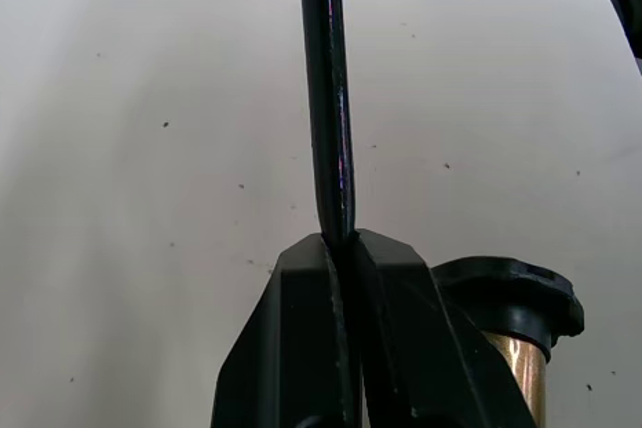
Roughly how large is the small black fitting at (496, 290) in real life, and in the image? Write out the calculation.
True size ≈ 4.0 cm
Endpoints: (438, 265), (581, 329)
Size in pixels = √((581 - 438)² + (329 - 265)²) = 157 px
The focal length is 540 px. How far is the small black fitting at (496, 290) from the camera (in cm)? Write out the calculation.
Distance = focal length × true size / size in pixels = 540 × 4.0 / 157 = 13.8 cm
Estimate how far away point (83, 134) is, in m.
0.22
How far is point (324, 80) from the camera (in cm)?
9.3
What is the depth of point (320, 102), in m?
0.09
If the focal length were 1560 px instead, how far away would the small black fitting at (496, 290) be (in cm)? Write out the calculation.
Distance = focal length × true size / size in pixels = 1560 × 4.0 / 157 = 39.7 cm
